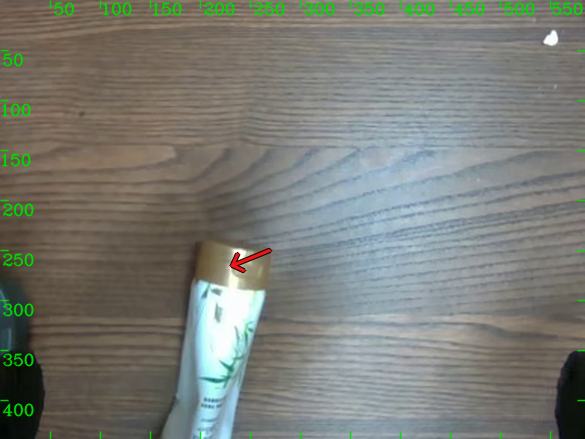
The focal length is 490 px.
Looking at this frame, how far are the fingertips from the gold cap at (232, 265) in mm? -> 211 millimetres
